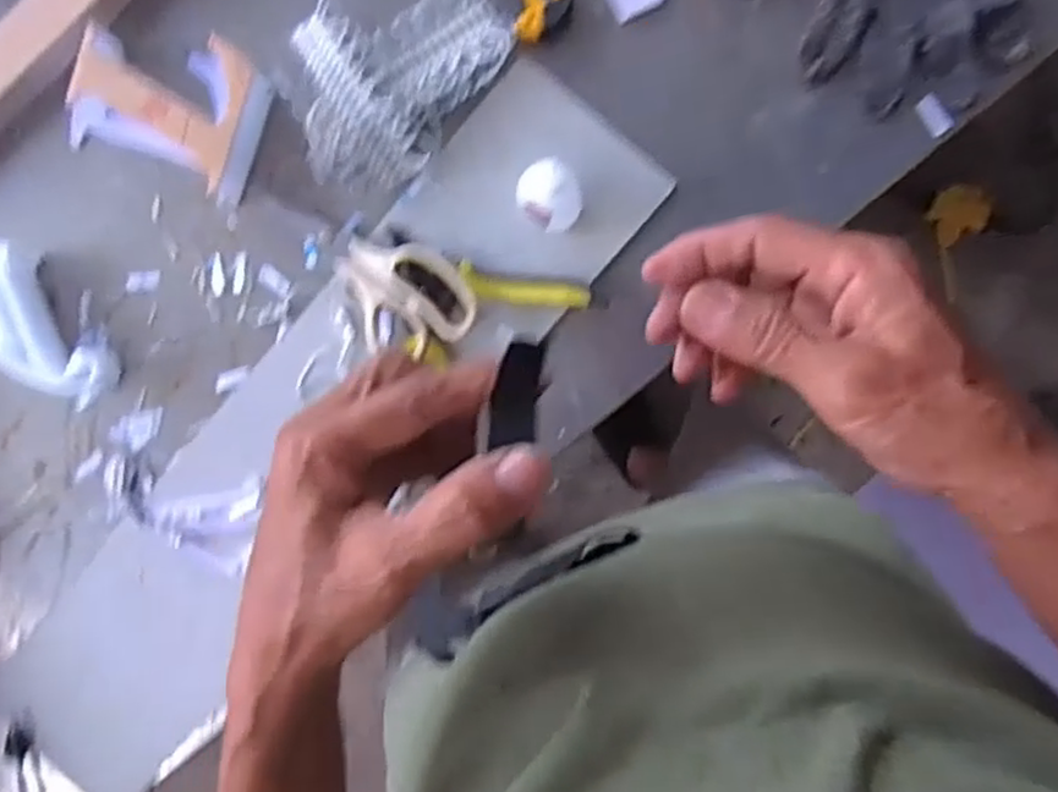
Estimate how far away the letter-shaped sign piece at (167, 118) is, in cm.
58.1
